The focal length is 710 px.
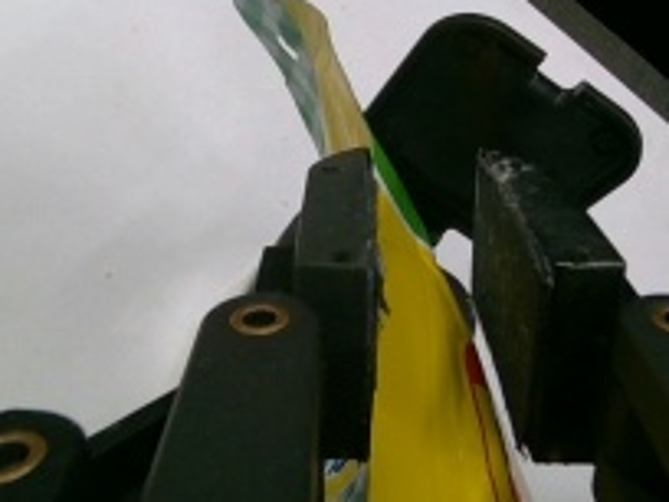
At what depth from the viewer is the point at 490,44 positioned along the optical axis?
0.624 feet

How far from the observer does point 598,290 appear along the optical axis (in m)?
0.08

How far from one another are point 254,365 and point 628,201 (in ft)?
1.27

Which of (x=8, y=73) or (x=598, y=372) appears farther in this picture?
(x=8, y=73)

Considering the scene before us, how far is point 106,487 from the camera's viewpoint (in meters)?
0.07

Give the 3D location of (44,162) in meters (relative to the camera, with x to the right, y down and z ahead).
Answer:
(-0.119, -0.037, 0.293)

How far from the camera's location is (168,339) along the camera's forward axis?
287mm

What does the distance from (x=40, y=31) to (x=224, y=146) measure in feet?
0.31

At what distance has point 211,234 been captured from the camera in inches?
12.19

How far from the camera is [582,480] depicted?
333 mm

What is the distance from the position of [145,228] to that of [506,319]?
0.23m

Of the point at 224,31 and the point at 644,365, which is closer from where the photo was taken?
the point at 644,365

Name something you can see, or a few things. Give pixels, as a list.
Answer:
- yellow snack bag (421, 460)

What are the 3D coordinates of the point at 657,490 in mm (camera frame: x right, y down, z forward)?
(32, 23, 70)

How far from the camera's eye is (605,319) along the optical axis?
3.09 inches

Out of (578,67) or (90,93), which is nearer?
(90,93)

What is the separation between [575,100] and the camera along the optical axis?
0.19 meters
